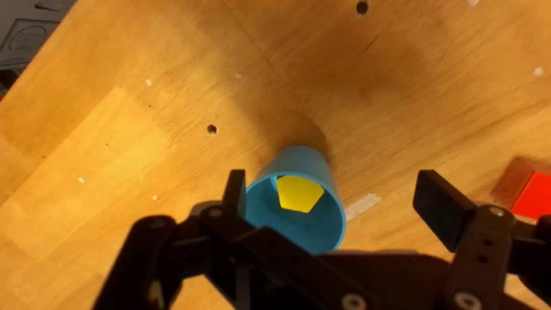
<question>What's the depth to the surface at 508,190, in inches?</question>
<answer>10 in</answer>
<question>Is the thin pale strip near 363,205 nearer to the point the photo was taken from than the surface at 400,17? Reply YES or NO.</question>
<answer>NO</answer>
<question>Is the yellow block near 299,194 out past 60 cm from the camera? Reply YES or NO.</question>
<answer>NO</answer>
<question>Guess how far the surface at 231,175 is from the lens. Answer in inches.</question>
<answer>6 in</answer>
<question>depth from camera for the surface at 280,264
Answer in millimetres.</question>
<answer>82 mm</answer>
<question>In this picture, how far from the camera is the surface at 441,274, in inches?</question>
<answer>3 in</answer>
